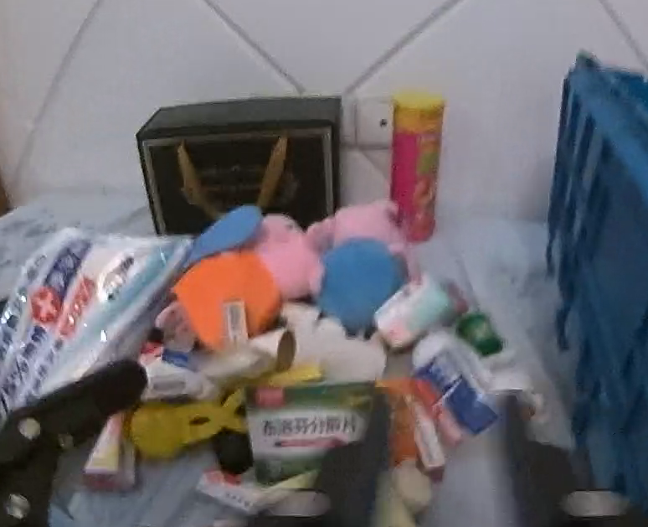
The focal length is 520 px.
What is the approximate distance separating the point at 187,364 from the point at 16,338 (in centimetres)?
32.9

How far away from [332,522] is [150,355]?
50.1cm

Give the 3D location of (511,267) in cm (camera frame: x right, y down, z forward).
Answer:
(25.2, 0.6, 66.4)

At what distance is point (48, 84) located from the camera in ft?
2.752

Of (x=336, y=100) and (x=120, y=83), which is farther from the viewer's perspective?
(x=120, y=83)

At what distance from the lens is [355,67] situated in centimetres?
72.1

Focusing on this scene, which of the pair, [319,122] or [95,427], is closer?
[95,427]

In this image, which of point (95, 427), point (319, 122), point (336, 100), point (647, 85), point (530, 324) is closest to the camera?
point (95, 427)

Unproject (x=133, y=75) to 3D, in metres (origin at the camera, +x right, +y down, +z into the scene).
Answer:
(-0.337, -0.309, 0.799)

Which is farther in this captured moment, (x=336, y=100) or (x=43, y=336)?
(x=336, y=100)

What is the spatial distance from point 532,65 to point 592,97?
309mm

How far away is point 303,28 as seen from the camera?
2.306ft

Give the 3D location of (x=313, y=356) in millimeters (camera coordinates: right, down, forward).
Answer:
(-11, 83, 462)

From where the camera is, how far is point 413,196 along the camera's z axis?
684 mm

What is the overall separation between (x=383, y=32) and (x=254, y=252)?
1.201 feet

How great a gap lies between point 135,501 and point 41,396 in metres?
0.342

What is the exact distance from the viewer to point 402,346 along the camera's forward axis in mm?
505

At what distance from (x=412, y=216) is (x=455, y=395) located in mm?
324

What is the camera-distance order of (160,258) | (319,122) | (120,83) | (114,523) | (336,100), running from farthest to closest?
(120,83)
(336,100)
(319,122)
(114,523)
(160,258)

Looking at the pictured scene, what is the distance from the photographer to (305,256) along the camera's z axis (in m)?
0.577

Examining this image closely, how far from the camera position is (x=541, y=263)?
26.27 inches

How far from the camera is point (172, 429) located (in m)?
0.448

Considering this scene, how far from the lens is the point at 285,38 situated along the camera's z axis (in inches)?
28.24
